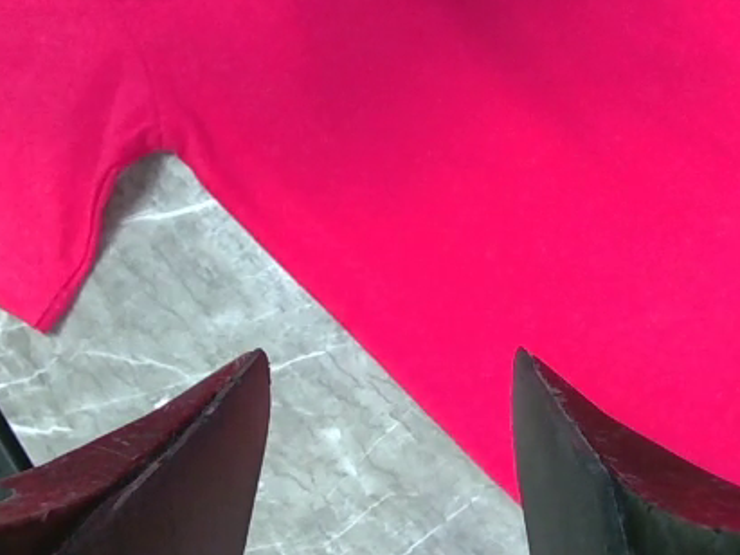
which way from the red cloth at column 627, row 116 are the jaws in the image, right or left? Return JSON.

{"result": "left"}

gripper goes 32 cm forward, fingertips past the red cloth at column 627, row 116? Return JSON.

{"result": true}

